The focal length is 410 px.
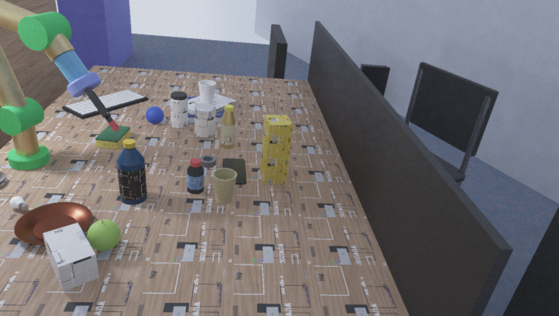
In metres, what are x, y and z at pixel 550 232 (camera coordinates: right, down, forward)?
(0.834, 0.228, 1.264)

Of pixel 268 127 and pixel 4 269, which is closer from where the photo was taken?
pixel 4 269

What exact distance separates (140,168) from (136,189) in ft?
0.20

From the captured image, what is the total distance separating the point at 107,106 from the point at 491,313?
1792 millimetres

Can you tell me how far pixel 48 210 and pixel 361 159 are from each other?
85.3cm

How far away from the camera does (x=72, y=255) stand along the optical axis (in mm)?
822

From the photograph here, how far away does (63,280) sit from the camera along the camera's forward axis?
810mm

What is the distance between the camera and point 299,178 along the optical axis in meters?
1.30

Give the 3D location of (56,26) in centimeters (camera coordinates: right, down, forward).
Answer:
(-55.3, -32.6, 101.7)

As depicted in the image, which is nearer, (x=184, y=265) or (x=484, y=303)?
(x=484, y=303)

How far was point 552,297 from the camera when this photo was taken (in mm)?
1242

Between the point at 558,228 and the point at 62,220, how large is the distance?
54.65 inches

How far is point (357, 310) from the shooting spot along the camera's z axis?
0.85m

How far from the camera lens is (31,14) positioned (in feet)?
3.33

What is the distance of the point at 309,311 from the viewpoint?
2.753 ft

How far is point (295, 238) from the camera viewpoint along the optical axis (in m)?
1.04
